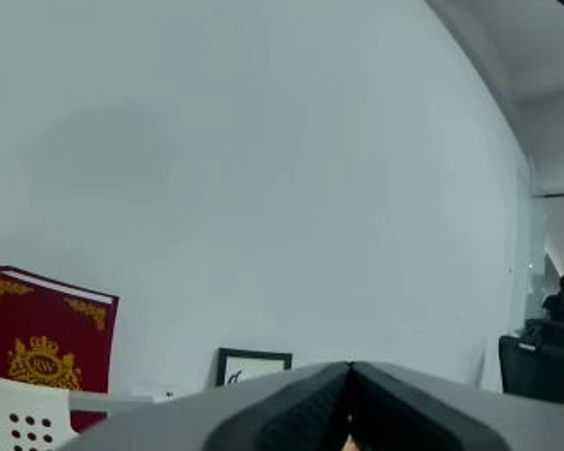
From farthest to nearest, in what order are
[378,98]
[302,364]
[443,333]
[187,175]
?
[443,333] → [378,98] → [302,364] → [187,175]

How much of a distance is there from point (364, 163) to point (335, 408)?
0.660 metres

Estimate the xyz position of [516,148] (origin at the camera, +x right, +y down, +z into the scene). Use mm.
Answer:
(1942, -700, 1582)

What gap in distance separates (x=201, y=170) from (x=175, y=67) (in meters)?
0.211

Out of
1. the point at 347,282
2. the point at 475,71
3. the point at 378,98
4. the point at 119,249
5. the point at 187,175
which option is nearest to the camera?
the point at 119,249

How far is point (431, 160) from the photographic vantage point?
838 millimetres

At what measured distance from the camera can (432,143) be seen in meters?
0.851

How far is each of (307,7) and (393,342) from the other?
3.312 feet

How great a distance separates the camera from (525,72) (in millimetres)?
1795

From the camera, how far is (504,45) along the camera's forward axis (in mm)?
1656

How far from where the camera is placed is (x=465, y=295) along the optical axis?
92.9 cm

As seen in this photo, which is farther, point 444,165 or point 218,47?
point 444,165

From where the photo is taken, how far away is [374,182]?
2.239ft

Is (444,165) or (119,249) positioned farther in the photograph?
(444,165)

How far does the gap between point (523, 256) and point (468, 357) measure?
1226 millimetres

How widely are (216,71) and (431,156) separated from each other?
0.767 m

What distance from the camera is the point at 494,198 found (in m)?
1.177

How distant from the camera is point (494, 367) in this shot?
1133 mm

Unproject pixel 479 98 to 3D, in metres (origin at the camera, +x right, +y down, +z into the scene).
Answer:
(1.141, -0.799, 1.181)

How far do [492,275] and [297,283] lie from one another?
126.3 centimetres

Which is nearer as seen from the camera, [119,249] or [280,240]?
[119,249]

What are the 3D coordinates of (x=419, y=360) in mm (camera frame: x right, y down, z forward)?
(457, 478, 745)

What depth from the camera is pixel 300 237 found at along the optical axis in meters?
0.565
